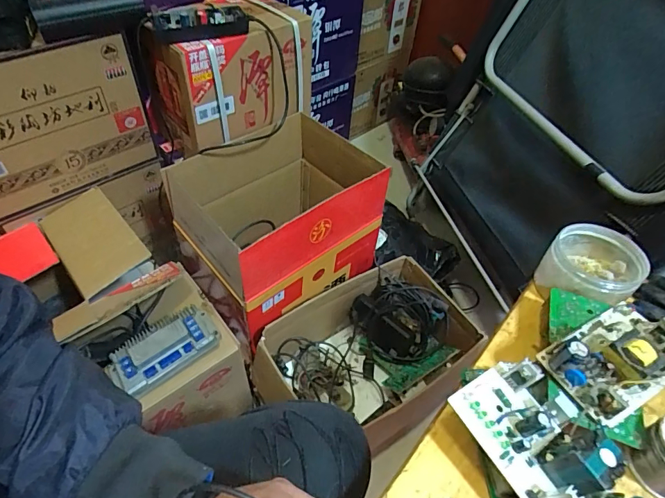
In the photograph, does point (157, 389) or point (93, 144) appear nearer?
point (157, 389)

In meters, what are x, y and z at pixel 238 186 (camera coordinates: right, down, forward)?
(-0.226, -0.151, 0.959)

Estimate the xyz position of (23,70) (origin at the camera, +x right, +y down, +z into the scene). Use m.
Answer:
(-0.542, -0.314, 0.658)

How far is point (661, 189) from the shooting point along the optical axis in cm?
62.3

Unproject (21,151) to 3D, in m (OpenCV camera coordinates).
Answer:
(-0.602, -0.188, 0.735)

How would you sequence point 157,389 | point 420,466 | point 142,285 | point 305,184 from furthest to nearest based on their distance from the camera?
point 305,184
point 142,285
point 157,389
point 420,466

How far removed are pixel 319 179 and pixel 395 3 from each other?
68.3 centimetres

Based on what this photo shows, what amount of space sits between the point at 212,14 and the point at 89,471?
0.726 metres

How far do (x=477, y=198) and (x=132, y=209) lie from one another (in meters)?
0.829

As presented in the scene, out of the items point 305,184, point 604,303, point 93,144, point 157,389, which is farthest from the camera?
point 305,184

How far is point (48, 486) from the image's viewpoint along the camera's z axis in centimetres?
26.8

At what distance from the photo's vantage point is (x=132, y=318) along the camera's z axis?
2.593 feet

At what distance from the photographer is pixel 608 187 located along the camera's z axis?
0.668 metres

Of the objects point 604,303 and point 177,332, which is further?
point 177,332

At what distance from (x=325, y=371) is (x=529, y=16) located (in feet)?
2.809

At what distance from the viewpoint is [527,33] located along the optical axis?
856 millimetres

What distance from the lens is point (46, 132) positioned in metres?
0.748

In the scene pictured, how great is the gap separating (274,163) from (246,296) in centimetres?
38.9

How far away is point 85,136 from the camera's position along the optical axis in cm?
80.5

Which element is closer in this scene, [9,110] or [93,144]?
[9,110]

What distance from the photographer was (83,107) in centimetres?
76.8

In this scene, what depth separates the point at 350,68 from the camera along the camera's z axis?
123.5cm

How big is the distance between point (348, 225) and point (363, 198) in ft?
0.214
